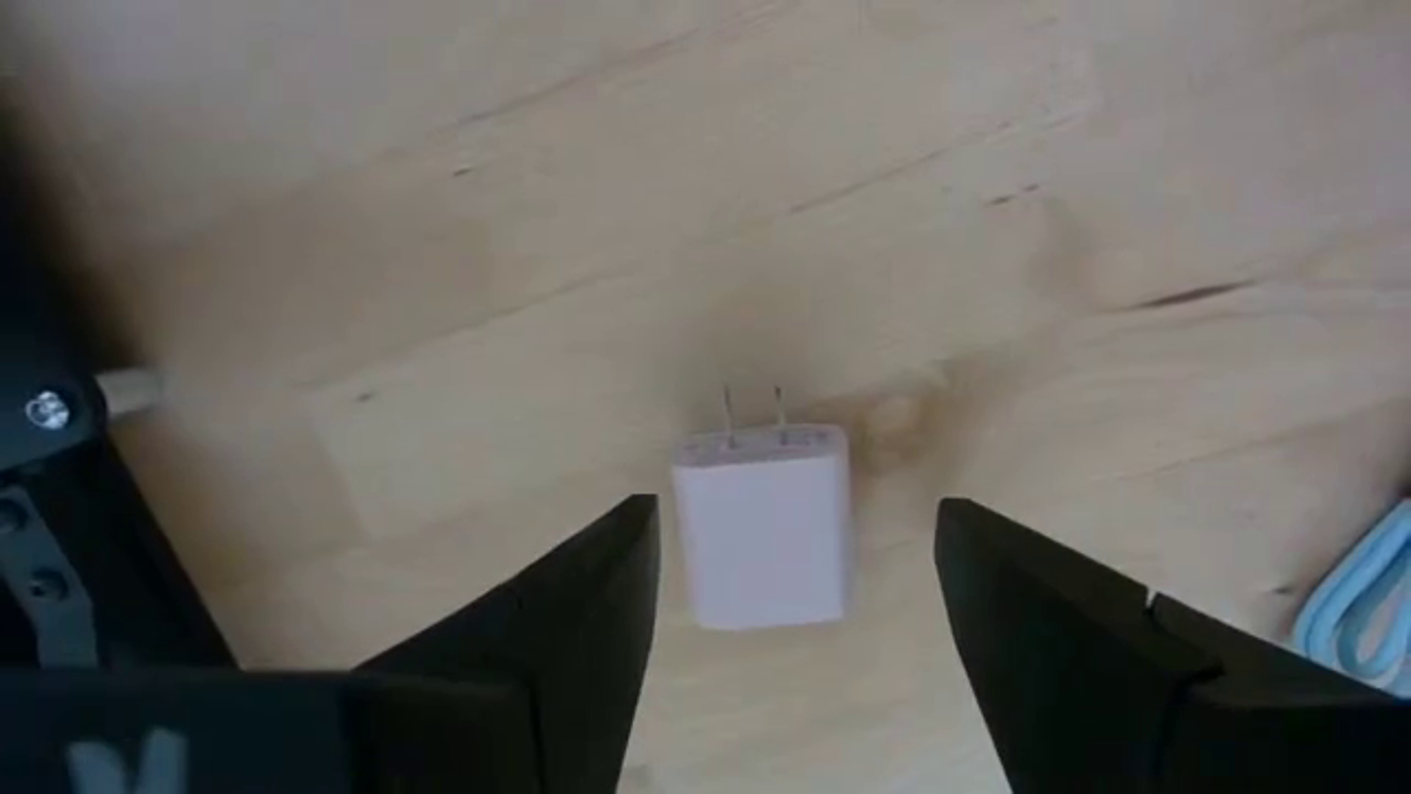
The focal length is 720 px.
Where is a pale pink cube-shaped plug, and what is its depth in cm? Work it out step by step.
Location: (766, 526)
Edge pixels: (760, 426), (760, 627)
Span in the image = 627 − 426 = 201 px
Actual span ≈ 4.9 cm
Distance from the camera = focal length × actual span ÷ span in the image = 720 × 4.9 ÷ 201 = 17.6 cm
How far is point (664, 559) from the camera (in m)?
0.196
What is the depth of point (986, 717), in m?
0.086
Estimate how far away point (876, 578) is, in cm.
19.7
